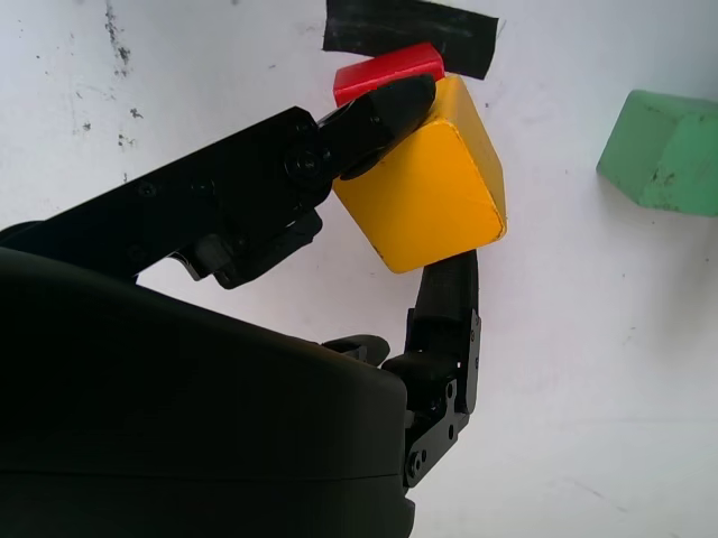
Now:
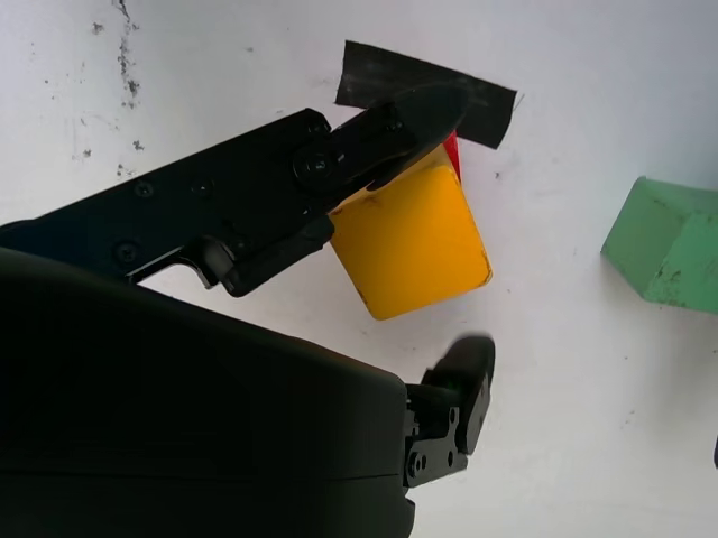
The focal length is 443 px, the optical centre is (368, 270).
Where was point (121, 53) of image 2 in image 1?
[108, 20]
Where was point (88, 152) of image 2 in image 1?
[87, 126]
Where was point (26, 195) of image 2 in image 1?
[33, 176]
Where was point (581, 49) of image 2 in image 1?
out of view
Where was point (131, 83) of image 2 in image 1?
[122, 50]
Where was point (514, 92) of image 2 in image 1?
[495, 19]
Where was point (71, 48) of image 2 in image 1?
[57, 20]
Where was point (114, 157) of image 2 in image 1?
[114, 127]
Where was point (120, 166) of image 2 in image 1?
[120, 136]
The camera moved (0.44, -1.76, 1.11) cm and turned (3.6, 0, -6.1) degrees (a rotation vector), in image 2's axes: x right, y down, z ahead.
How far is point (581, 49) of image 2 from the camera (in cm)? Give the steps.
Same point in image 1: out of view, so can't triangulate
Estimated depth ~ 20.5 cm
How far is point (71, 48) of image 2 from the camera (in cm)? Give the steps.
Same point in image 1: (57, 20)
Lens distortion: small
Without the rotation = (57, 20) rotated by (-3.6, 0, 6.1) degrees = (94, 25)
Shift in x = 94 - 71 = 23 px
Pixels from centre = 94 - 368 = -274 px
Depth = (focal length * move right - pixels from centre * move ahead) / shift = (443 * 0.44 - (-274) * 1.11) / 23 = (194.92 - (-304.14)) / 23 = 499.06 / 23 = 21.7 cm
